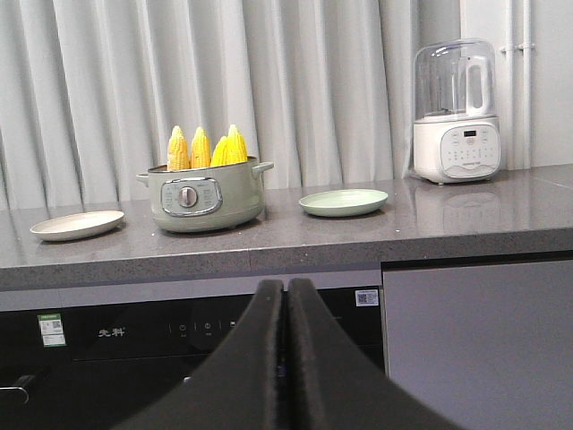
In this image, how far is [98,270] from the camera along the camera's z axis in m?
0.795

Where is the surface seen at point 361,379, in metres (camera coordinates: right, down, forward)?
(0.011, 0.026, 0.065)

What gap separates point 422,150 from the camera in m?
1.210

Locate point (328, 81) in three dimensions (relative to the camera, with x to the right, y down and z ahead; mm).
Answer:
(122, -346, 1292)

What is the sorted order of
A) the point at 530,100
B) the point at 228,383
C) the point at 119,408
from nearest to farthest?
1. the point at 228,383
2. the point at 119,408
3. the point at 530,100

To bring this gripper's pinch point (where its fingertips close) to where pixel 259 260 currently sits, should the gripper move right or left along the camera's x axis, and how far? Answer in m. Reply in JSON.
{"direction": "left", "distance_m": 0.047}

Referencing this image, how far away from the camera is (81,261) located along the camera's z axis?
0.805 m

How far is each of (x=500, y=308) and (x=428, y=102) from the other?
0.662 meters

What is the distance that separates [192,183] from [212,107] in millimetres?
538

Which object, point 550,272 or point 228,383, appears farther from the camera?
point 550,272

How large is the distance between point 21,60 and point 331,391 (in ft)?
5.225

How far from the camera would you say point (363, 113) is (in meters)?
1.338

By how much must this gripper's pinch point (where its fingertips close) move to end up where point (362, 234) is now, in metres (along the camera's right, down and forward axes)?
(0.138, 0.030, 0.685)

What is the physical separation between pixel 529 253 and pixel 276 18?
3.006ft

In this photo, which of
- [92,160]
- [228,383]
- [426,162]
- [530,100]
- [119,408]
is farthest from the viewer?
[92,160]

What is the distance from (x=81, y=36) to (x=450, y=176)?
1134 millimetres

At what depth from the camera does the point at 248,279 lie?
79.4 cm

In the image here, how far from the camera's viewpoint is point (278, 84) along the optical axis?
133.6 centimetres

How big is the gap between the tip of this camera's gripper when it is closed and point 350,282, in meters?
0.682

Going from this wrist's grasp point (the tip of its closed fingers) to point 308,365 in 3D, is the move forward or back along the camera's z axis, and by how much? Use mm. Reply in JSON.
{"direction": "back", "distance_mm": 54}

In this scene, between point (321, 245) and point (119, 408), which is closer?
point (321, 245)

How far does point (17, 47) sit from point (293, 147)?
0.883 meters

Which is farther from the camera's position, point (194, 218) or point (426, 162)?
point (426, 162)

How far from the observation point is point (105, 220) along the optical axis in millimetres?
1079

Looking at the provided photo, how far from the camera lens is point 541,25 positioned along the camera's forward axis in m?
1.241

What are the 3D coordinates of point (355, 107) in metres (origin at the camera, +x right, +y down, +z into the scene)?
(0.210, -0.283, 1.337)

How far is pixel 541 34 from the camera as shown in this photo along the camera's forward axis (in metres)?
1.246
